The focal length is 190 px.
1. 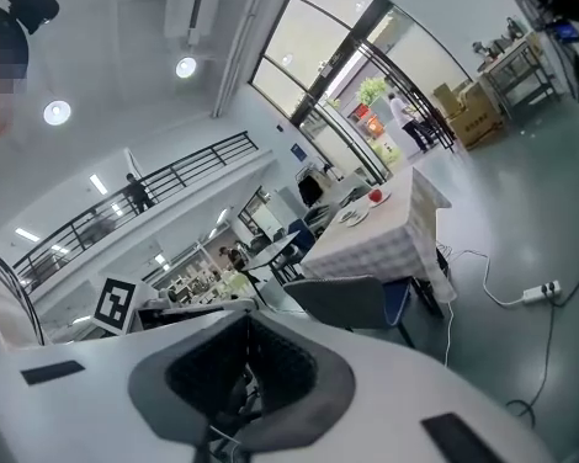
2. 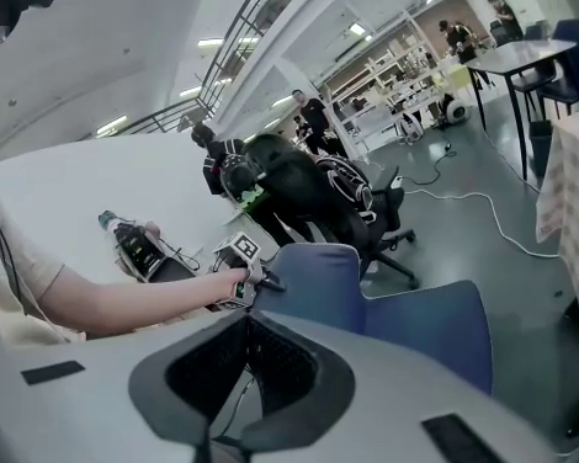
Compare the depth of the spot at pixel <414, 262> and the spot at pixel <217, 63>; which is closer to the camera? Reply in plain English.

Between the spot at pixel <414, 262> and the spot at pixel <217, 63>, the one that comes first in depth is the spot at pixel <414, 262>.

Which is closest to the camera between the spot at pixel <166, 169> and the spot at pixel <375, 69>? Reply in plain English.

Comparing the spot at pixel <166, 169> with the spot at pixel <375, 69>, the nearer to the camera is the spot at pixel <166, 169>.

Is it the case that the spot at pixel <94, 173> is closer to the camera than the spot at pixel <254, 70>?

yes

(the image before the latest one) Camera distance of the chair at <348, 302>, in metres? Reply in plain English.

The distance between the lens and the chair at <348, 302> is 0.74m.

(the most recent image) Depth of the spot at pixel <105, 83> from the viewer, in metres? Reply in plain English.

Measured from the camera, the spot at pixel <105, 83> is 2.37m away.

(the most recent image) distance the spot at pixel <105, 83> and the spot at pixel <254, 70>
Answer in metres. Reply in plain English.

The real-world distance between the spot at pixel <105, 83> and the spot at pixel <254, 70> is approximately 3.94m.

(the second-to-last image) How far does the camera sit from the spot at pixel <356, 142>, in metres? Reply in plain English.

The depth of the spot at pixel <356, 142> is 3.52m.

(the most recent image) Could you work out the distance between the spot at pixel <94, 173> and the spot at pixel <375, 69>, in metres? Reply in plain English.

The vector from the spot at pixel <94, 173> to the spot at pixel <375, 69> has a length of 4.19m.

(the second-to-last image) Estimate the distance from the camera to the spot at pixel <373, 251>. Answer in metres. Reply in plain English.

The distance from the camera to the spot at pixel <373, 251> comes out to 0.84m.

